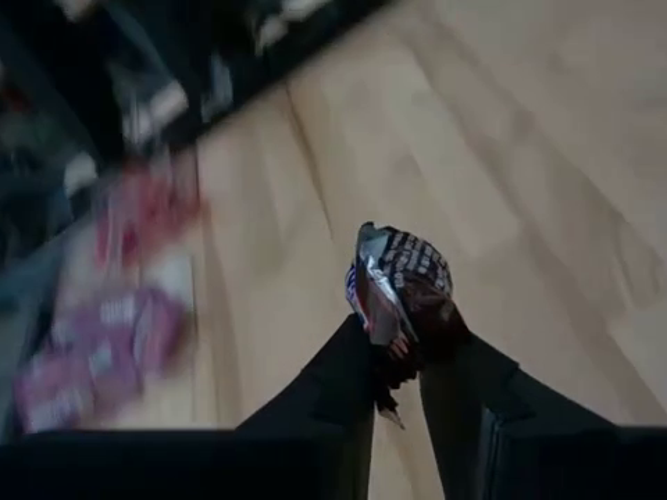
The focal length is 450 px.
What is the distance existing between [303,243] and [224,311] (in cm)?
9.6

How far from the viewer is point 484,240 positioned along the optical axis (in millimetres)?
309

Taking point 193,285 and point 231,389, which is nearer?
point 231,389

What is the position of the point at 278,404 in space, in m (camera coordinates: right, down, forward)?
(-0.008, 0.022, 0.064)

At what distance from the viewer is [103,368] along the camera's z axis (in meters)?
0.425

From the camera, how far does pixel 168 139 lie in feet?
1.974

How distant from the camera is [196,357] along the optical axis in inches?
15.80

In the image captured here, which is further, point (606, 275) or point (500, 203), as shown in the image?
point (500, 203)

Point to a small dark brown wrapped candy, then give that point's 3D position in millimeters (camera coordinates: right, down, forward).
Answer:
(400,285), at (14, 7, 90)

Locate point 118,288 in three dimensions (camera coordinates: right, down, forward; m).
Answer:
(-0.235, 0.042, 0.497)

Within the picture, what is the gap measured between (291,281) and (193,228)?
6.79 inches

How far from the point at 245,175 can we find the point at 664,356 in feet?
1.337

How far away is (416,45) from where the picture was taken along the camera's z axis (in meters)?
0.454

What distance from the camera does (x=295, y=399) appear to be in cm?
6.5

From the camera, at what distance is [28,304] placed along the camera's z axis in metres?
0.544

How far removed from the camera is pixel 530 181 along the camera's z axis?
0.312 metres

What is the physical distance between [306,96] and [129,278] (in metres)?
0.288

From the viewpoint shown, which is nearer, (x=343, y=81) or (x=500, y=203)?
(x=500, y=203)
